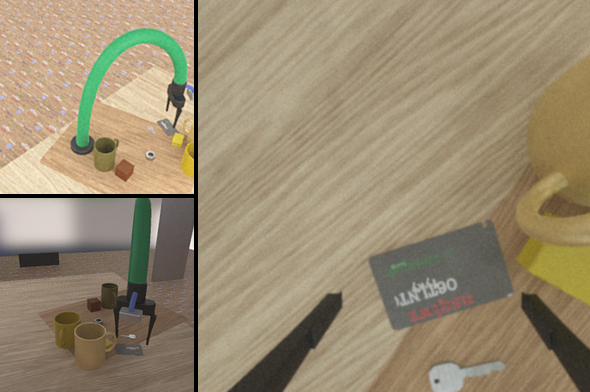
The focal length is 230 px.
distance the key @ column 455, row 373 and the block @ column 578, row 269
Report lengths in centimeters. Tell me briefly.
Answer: That's roughly 10.7 cm.
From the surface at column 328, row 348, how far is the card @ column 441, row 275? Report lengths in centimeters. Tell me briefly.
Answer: Best guess: 9.4 cm.
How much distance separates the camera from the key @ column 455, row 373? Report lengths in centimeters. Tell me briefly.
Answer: Close to 15.5 cm.
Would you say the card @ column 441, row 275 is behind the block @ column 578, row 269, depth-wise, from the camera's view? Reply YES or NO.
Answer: YES.
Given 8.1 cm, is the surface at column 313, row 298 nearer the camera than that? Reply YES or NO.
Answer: NO.
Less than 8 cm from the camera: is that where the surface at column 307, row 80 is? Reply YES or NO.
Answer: NO.
